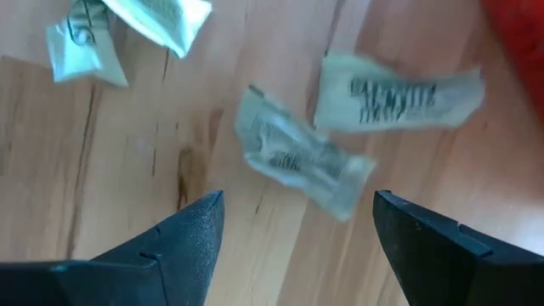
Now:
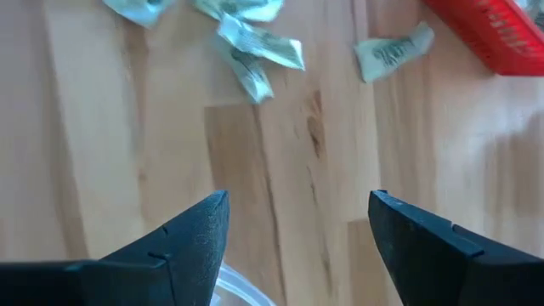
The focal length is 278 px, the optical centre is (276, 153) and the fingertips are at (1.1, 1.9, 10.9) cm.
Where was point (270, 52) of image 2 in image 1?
[136, 3]
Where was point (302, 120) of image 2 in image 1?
[171, 143]
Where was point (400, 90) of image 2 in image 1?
[383, 160]
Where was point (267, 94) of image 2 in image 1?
[94, 72]
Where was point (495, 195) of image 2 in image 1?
out of view
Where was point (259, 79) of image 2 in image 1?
[82, 39]
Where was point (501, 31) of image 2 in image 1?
out of view
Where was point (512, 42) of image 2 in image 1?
out of view
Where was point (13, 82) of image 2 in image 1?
out of view
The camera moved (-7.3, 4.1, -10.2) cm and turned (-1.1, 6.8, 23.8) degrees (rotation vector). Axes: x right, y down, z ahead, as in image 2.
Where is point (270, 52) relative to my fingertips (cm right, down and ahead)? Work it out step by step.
In image 1: (136, 3)
Lens distortion: small
With the camera's turn undone = (136, 3) rotated by (1.1, -6.8, -23.8) degrees = (35, 66)
Shift in x = 35 - 270 = -235 px
Pixels from centre = 35 - 276 = -241 px
Depth = (focal length * move right - pixels from centre * move ahead) / shift = (278 * (-7.3) - (-241) * (-10.2)) / (-235) = (-2029.4 - 2458.2) / (-235) = -4487.6 / (-235) = 19.1 cm
Right of the camera = (x - centre x) * depth / focal length = (270 - 276) * 19.1 / 278 = -0.4 cm
Down from the camera = (y - centre y) * depth / focal length = (52 - 153) * 19.1 / 278 = -6.9 cm
Offset = (right, down, depth) - fingertips = (-0.4, -6.9, 19.1) - (1.1, 1.9, 10.9) = (-1.5, -8.8, 8.2) cm
Would closing now pinch that exact spot? no
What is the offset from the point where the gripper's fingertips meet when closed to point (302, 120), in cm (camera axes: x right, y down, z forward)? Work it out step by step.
In image 1: (171, 143)
Lens distortion: small
With the camera's turn undone = (171, 143) rotated by (1.1, -6.8, -23.8) degrees = (137, 190)
Shift in x = 137 - 302 = -165 px
Pixels from centre = 137 - 276 = -139 px
Depth = (focal length * move right - pixels from centre * move ahead) / shift = (278 * (-7.3) - (-139) * (-10.2)) / (-165) = (-2029.4 - 1417.8) / (-165) = -3447.2 / (-165) = 20.9 cm
Right of the camera = (x - centre x) * depth / focal length = (302 - 276) * 20.9 / 278 = 2.0 cm
Down from the camera = (y - centre y) * depth / focal length = (120 - 153) * 20.9 / 278 = -2.5 cm
Offset = (right, down, depth) - fingertips = (2.0, -2.5, 20.9) - (1.1, 1.9, 10.9) = (0.9, -4.4, 10.0) cm
Would closing now pinch that exact spot? no
